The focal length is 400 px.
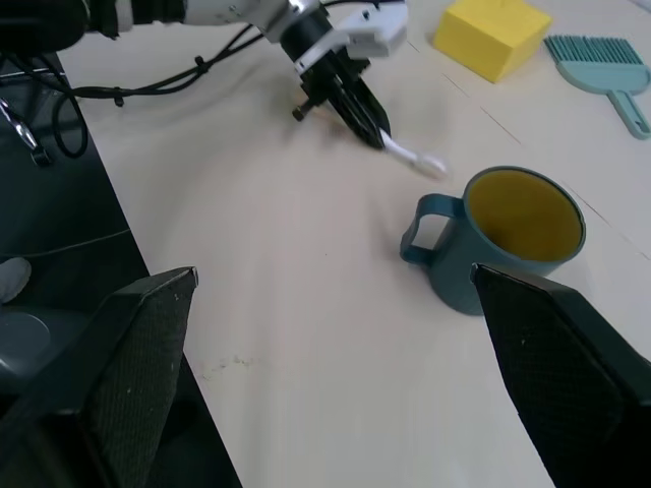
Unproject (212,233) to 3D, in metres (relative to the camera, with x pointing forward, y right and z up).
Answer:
(0.340, -0.090, 0.008)

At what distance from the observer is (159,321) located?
0.256 feet

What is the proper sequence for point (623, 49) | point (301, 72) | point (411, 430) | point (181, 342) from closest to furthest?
point (181, 342) < point (411, 430) < point (301, 72) < point (623, 49)

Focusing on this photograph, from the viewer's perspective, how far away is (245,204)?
358mm

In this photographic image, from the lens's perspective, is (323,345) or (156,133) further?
(156,133)

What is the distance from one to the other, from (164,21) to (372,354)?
0.991ft

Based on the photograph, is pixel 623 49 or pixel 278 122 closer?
pixel 278 122

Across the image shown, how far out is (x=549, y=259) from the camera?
26.3 cm

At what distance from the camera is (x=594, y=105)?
482mm

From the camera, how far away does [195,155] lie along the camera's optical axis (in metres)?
0.385

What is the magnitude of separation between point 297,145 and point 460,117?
0.623 ft

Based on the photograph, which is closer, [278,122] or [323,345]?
[323,345]

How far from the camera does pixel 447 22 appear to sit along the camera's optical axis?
48.3 cm

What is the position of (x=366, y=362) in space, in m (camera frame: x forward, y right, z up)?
(0.292, 0.035, -0.087)

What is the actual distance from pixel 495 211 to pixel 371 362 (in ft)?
0.480

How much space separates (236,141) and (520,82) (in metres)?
0.360

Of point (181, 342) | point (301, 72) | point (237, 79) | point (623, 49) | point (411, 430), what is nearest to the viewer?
point (181, 342)

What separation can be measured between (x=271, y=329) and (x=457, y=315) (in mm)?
145

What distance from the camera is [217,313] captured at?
0.302m

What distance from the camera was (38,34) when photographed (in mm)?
253

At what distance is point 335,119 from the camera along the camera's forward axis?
426mm

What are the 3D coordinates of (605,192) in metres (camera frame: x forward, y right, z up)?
(0.401, 0.290, 0.051)

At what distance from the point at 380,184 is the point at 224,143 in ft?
0.520
